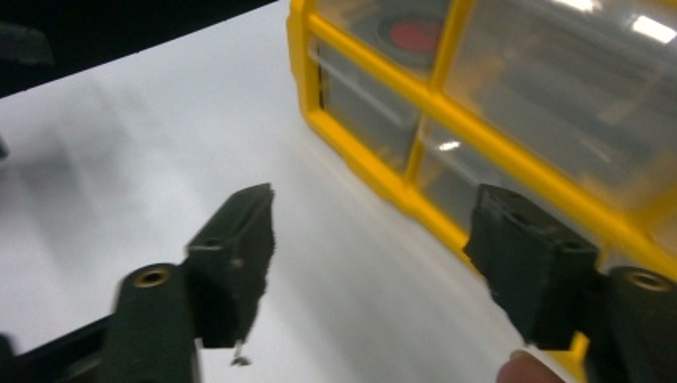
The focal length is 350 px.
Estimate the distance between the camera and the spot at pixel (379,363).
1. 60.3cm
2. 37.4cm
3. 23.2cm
3. 23.2cm

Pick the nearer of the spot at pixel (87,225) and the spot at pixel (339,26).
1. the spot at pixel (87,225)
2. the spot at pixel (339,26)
2. the spot at pixel (339,26)

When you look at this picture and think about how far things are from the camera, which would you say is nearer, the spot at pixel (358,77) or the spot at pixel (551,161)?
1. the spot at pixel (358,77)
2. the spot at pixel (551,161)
2. the spot at pixel (551,161)

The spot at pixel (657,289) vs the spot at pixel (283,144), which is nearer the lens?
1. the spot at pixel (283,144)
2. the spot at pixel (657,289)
2. the spot at pixel (657,289)

